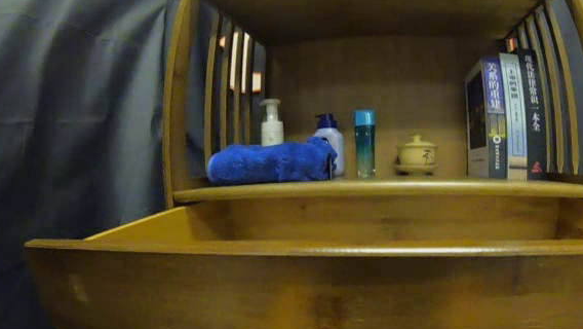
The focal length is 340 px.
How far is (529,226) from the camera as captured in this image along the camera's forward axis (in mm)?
358

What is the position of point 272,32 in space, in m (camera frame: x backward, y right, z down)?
(-0.715, -0.057, -0.350)

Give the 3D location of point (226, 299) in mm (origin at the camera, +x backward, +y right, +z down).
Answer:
(-151, -34, 73)

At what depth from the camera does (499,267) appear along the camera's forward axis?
0.113 metres

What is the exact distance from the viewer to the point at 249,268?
14.6 centimetres

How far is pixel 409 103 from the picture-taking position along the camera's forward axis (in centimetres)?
70.3

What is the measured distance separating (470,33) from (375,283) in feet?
2.471

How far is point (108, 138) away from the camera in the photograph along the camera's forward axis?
1.081m

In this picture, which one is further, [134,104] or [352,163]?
[134,104]

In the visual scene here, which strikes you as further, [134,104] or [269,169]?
[134,104]

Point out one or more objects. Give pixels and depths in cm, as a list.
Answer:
- wooden drawer (389, 307): 12.7 cm
- folded blue towel (271, 161): 46.0 cm
- small cream lidded pot (417, 155): 60.8 cm
- slim teal bottle (364, 143): 64.9 cm
- cabinet (389, 71): 71.7 cm

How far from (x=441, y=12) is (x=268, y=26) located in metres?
0.352

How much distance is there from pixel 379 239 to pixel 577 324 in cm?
32.2

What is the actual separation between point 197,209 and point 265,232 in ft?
0.353

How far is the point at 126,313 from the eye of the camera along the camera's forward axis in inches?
6.87

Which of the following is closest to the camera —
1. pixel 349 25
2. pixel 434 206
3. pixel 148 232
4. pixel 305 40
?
pixel 148 232

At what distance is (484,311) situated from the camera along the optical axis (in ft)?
0.373

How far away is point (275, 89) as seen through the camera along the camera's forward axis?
0.789 metres
